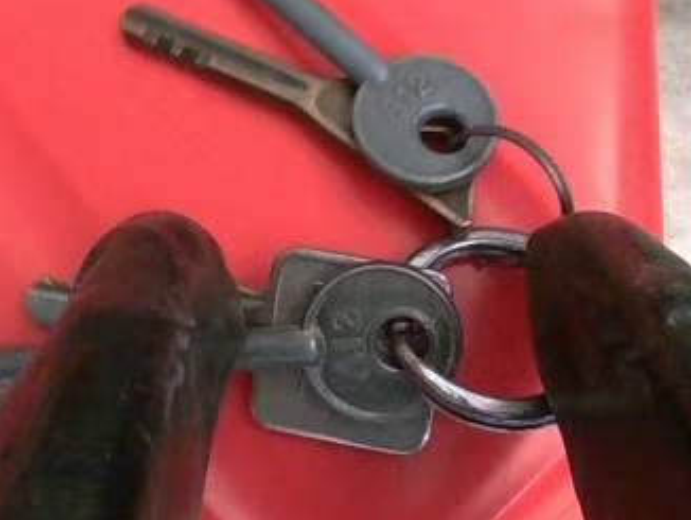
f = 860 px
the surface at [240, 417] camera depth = 0.11 meters
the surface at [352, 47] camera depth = 0.11 meters
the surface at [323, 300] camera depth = 0.10 meters
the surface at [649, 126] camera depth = 0.13 meters
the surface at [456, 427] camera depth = 0.11 meters
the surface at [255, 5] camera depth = 0.12 meters
